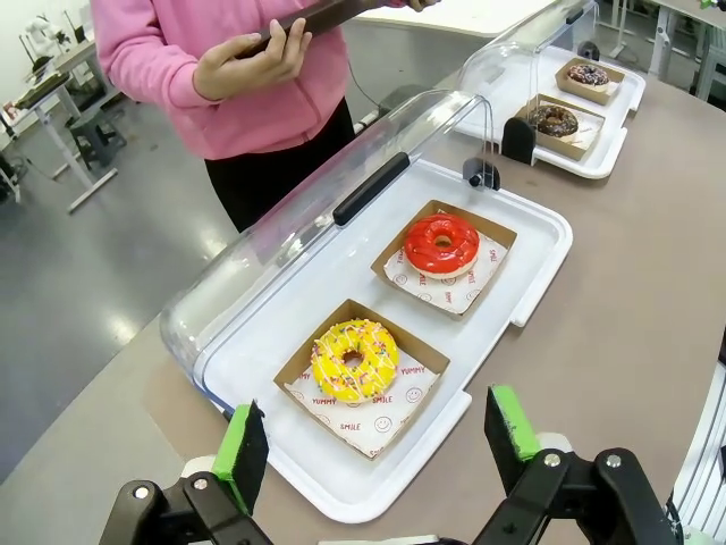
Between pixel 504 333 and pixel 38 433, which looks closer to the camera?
pixel 504 333

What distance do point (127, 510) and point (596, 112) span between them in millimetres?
836

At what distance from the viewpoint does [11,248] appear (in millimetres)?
2449

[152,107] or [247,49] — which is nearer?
[247,49]

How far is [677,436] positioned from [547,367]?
18.0 cm

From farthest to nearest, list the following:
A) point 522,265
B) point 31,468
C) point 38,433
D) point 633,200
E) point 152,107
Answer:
point 152,107
point 38,433
point 31,468
point 633,200
point 522,265

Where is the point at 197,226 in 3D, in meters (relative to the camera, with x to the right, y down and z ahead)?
(-0.881, -0.279, 2.071)

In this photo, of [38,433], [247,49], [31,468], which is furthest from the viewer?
[38,433]

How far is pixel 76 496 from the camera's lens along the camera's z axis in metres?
1.218

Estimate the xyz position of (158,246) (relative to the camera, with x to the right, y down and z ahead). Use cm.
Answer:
(-110.6, -17.2, 203.6)

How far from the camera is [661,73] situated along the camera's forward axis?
1.707 m

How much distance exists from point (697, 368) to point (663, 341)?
0.059 m

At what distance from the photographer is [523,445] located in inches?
3.92

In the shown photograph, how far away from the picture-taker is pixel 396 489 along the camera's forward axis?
350mm

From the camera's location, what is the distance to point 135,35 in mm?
466

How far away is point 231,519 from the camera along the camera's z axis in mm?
76

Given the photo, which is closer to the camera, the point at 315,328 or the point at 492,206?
the point at 315,328

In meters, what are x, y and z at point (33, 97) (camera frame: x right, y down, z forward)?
(-2.223, -1.225, 1.927)

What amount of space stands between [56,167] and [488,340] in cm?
425.5

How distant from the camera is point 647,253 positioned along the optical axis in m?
0.473

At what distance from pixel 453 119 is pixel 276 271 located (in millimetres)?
240

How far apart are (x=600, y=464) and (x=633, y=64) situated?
3602 millimetres

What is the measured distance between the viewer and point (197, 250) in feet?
6.447
